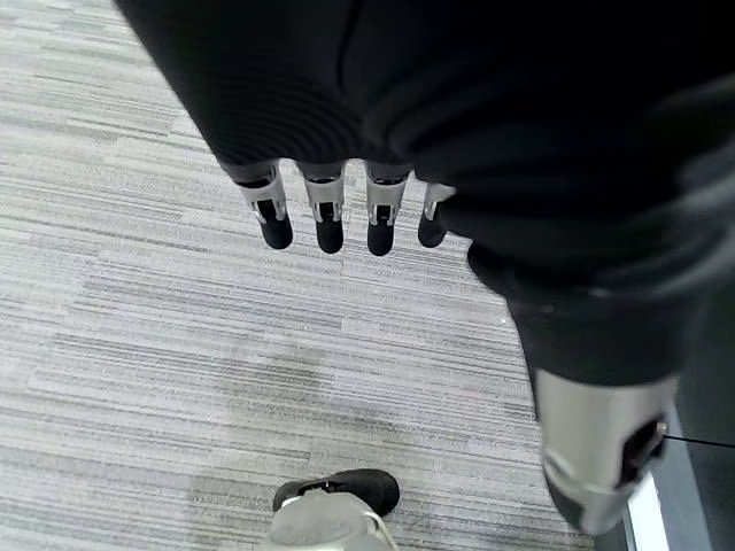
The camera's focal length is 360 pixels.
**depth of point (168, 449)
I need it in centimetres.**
55.0 centimetres

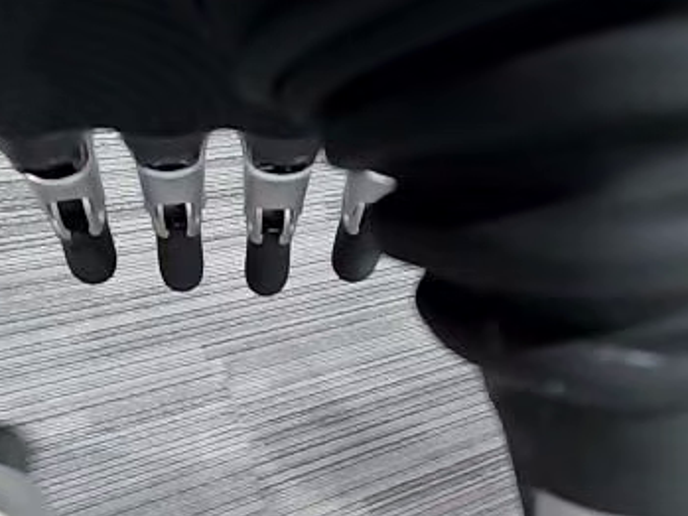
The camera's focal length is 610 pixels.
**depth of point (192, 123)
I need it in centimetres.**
9.4 centimetres

